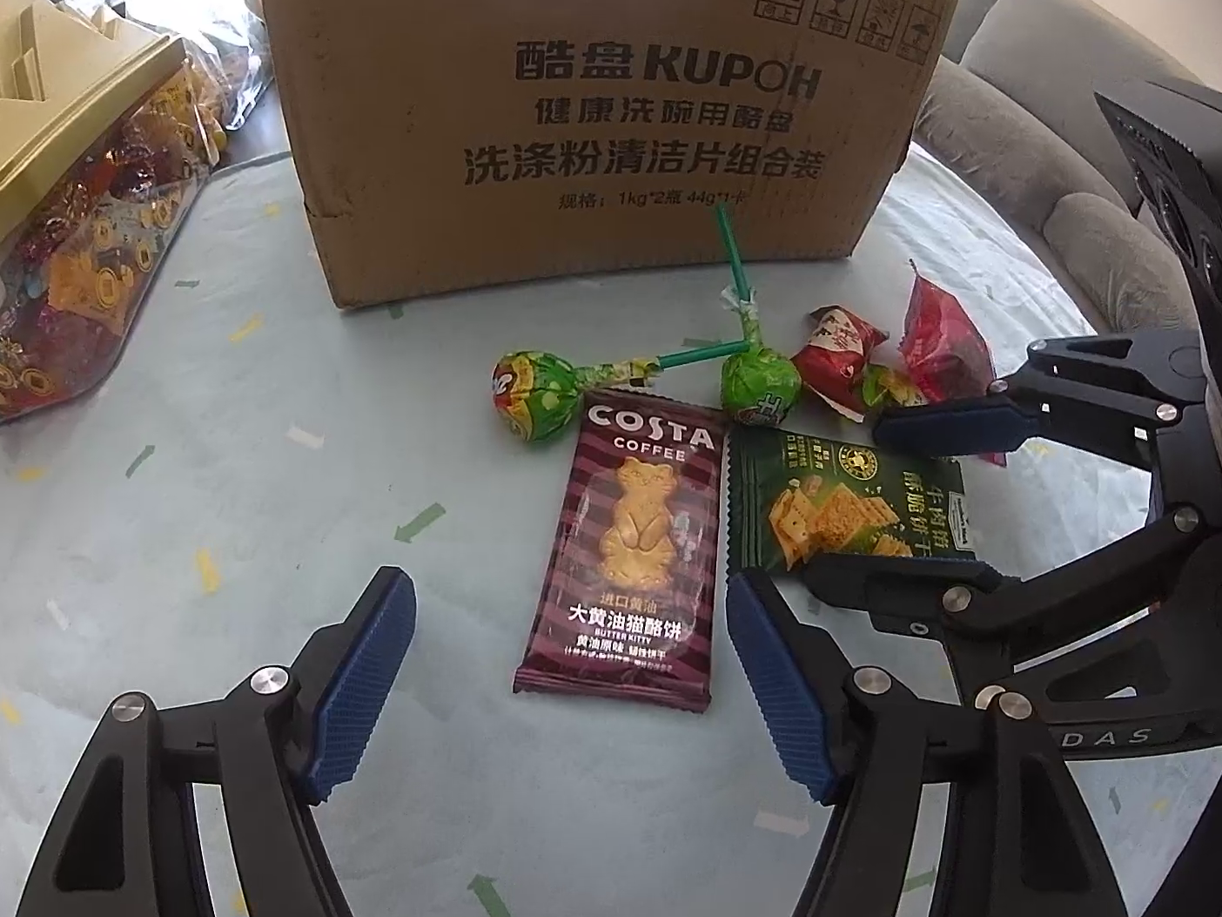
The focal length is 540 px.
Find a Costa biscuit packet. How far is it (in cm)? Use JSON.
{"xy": [623, 619], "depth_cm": 12.0}
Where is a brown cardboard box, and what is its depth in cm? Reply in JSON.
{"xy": [527, 69], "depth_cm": 12.3}
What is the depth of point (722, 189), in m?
0.175
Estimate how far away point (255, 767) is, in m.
0.053
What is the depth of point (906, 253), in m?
0.238
